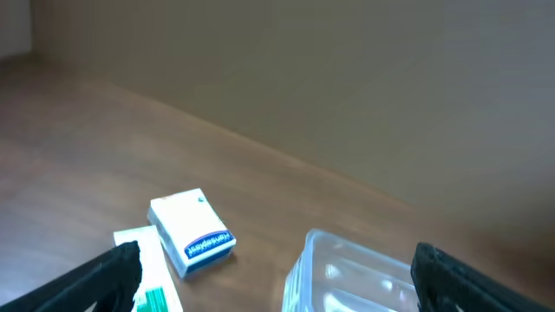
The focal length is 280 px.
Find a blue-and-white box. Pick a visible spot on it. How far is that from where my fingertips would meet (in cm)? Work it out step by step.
Where the fingertips would meet: at (276, 256), depth ≈ 9.5 cm
Blue-and-white box: at (197, 238), depth ≈ 36.3 cm
Forward = object depth - fingertip depth = 36.3 - 9.5 = 26.8 cm
Right of the fingertips ≈ -10.5 cm
Down from the fingertips ≈ 7.3 cm
Straight-line distance = sqrt(forward^2 + right^2 + down^2) = sqrt(26.8^2 + (-10.5)^2 + 7.3^2) = 29.7 cm
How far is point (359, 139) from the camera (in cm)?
65.6
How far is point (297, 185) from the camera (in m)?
0.62
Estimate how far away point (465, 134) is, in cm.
61.6
